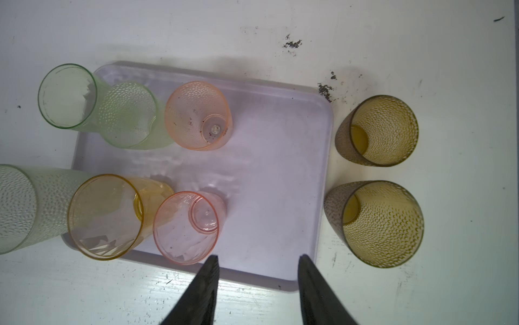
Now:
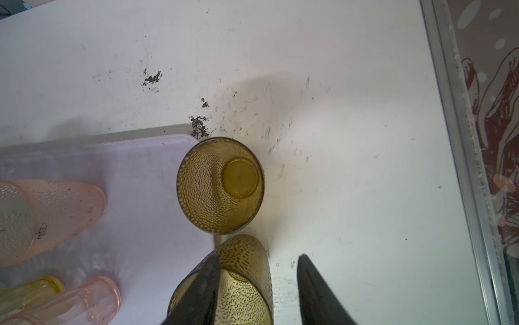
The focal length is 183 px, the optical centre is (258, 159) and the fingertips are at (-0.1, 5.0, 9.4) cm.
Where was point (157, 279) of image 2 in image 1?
[263, 206]
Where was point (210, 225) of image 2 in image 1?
[360, 156]
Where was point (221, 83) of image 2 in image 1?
[350, 64]
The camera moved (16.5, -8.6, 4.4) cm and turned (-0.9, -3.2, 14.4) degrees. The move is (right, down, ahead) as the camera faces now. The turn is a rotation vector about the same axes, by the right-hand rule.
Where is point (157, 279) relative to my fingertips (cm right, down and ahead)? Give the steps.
Match in image 1: (263, 206)
Lens distortion: small
Corrected for the turn = (263, 206) rotated by (0.9, 3.2, -14.4) degrees = (284, 199)
Disparity in x = 284 - 157 = 127 px
Pixels from centre = 284 - 258 = 26 px
Depth = (focal length * move right - pixels from centre * move ahead) / disparity = (183 * 16.5 - 26 * 4.4) / 127 = (3019.5 - 114.4) / 127 = 2905.1 / 127 = 22.9 cm
Right of the camera ~ -12.7 cm
Down from the camera ~ 14.2 cm
Offset = (right, down, depth) - fingertips = (-12.7, 14.2, 22.9) - (-0.1, 5.0, 9.4) = (-12.6, 9.2, 13.5) cm
Between the fingers? no
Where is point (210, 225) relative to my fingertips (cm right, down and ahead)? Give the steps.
Match in image 1: (360, 156)
Lens distortion: small
Corrected for the turn = (360, 156) rotated by (0.9, 3.2, -14.4) degrees = (369, 126)
Disparity in x = 369 - 210 = 159 px
Pixels from centre = 369 - 258 = 111 px
Depth = (focal length * move right - pixels from centre * move ahead) / disparity = (183 * 16.5 - 111 * 4.4) / 159 = (3019.5 - 488.4) / 159 = 2531.1 / 159 = 15.9 cm
Right of the camera ~ -4.2 cm
Down from the camera ~ 5.4 cm
Offset = (right, down, depth) - fingertips = (-4.2, 5.4, 15.9) - (-0.1, 5.0, 9.4) = (-4.1, 0.4, 6.5) cm
Between the fingers? no
